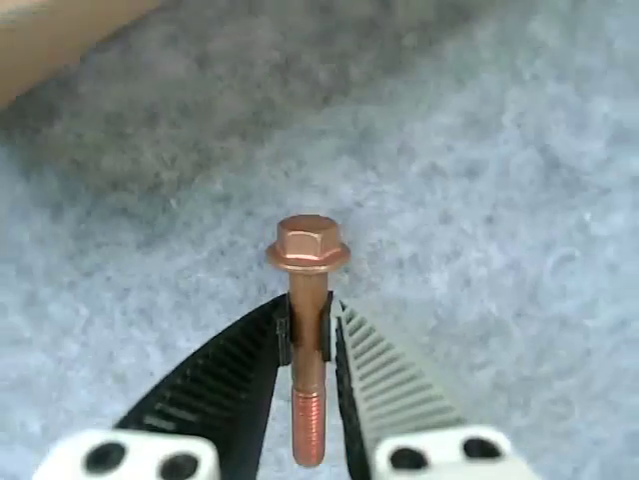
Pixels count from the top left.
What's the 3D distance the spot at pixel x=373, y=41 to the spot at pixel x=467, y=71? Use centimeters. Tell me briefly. Around 2.2 centimetres.
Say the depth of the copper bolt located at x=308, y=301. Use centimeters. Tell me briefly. About 11.5 centimetres.
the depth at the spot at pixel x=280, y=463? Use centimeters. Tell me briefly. The spot at pixel x=280, y=463 sits about 16.4 centimetres away.
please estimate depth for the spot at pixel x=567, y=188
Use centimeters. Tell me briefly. Close to 11.2 centimetres.
